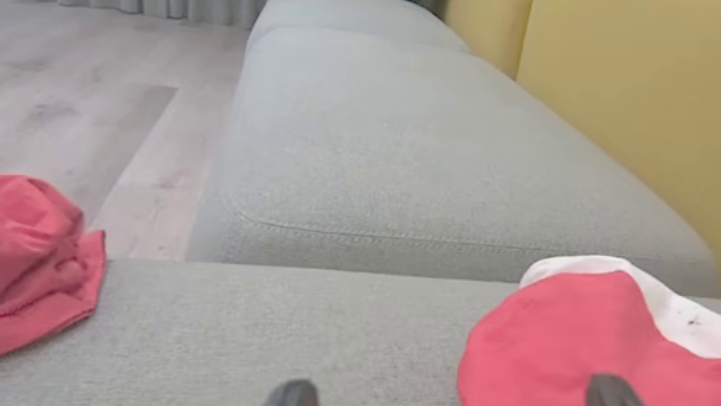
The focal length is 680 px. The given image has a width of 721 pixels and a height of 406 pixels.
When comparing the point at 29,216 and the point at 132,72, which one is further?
the point at 132,72

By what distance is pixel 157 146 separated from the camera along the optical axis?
1.860 m

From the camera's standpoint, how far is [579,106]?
1266 millimetres

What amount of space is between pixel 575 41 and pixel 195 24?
2745 mm

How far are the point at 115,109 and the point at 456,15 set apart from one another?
1.082 metres

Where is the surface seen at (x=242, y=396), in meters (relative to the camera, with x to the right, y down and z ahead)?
(-0.056, 0.091, 0.317)

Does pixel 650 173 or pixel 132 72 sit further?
pixel 132 72

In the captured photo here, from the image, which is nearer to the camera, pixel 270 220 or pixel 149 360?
pixel 149 360

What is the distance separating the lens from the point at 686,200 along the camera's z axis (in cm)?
86.0

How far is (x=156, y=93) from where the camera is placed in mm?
2336

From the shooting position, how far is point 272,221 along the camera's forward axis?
0.646 meters

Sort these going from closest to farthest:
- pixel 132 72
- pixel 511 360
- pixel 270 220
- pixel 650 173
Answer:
pixel 511 360, pixel 270 220, pixel 650 173, pixel 132 72

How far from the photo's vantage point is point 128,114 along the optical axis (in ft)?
6.843

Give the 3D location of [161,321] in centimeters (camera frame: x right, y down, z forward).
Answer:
(-10.8, 6.6, 38.2)

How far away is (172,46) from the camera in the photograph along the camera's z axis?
3.103 m

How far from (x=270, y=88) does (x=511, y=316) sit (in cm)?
79.1

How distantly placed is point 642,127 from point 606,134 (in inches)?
4.82

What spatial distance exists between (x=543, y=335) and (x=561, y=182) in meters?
0.509

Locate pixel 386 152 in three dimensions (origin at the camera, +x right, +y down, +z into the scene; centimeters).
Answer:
(3.1, -5.3, 77.1)

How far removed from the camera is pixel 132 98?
2.260 meters

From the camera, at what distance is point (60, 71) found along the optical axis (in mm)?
2455

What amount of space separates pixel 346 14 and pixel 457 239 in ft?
4.434

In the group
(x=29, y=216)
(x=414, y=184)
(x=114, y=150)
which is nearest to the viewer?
(x=29, y=216)
